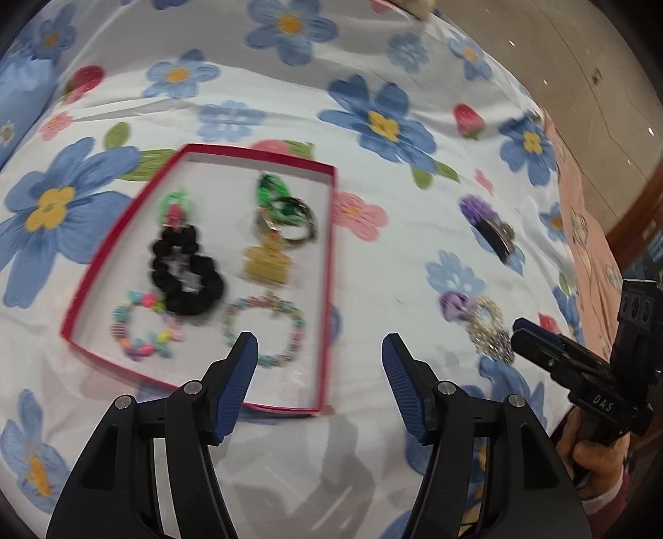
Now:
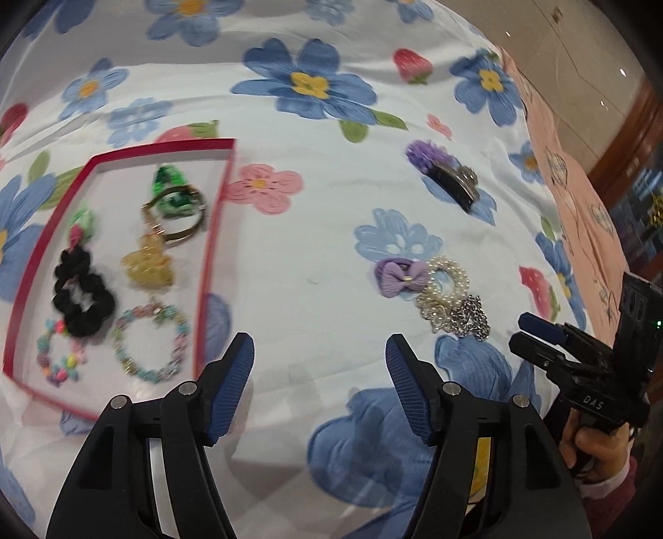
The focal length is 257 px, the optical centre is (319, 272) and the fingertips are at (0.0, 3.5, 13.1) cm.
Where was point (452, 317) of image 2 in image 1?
[490, 343]
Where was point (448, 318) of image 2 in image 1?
[487, 343]
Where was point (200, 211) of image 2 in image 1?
[310, 224]
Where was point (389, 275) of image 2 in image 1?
[451, 303]
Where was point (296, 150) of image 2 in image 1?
[380, 187]
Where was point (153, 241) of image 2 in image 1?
[276, 242]
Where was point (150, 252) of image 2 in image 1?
[273, 250]
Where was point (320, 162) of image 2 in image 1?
[399, 203]
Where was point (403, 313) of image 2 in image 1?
[458, 335]
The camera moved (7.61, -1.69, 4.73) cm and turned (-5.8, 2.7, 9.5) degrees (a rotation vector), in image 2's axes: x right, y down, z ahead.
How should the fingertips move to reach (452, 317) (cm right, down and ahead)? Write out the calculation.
Match in image 1: (490, 343)
Lens distortion: too large to triangulate
Depth by eye ≈ 21.8 cm
Right of the camera ≈ 12.7 cm
Down from the camera ≈ 4.2 cm
From the fingertips = (right, down, depth) - fingertips = (12.7, 4.2, 21.8) - (0.0, 3.5, 13.1) = (12.7, 0.7, 8.7) cm
Between the fingers? no
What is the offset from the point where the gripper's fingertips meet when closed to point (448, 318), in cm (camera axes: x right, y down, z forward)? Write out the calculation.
Match in image 1: (487, 343)
Lens distortion: too large to triangulate
Depth by eye ≈ 21.6 cm
Right of the camera ≈ 12.1 cm
Down from the camera ≈ 4.3 cm
From the fingertips = (right, down, depth) - fingertips = (12.1, 4.3, 21.6) - (0.0, 3.5, 13.1) = (12.1, 0.8, 8.5) cm
Between the fingers? no
